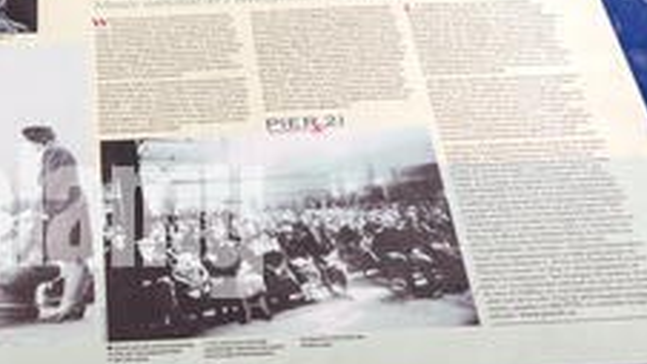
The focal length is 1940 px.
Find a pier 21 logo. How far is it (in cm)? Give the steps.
Position in the image: (304, 124)
Opposite edges: (267, 127), (344, 121)
Size in the image = √((344 - 267)² + (127 - 121)²) = 77 px
Real size ≈ 6.0 cm
Distance from the camera = focal length × real size / size in the image = 1940 × 6.0 / 77 = 151.2 cm
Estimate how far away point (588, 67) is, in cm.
152.9
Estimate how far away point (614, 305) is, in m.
1.39
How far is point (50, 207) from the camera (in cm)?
146.4
